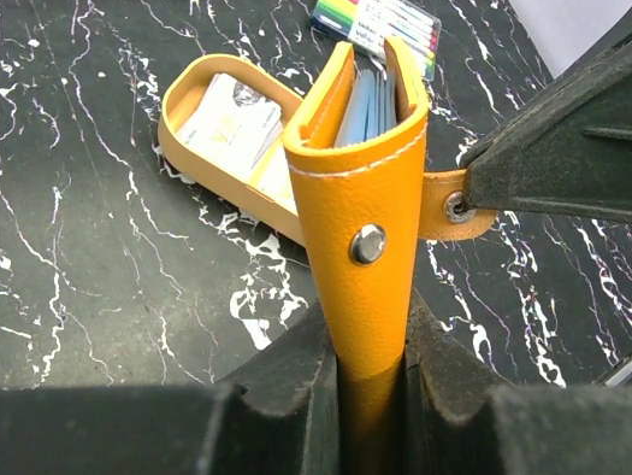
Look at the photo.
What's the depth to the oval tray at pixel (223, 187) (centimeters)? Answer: 40.4
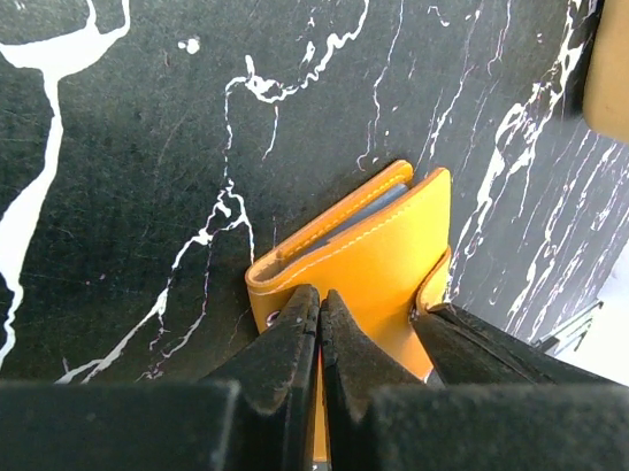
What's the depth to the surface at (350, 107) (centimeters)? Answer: 13.8
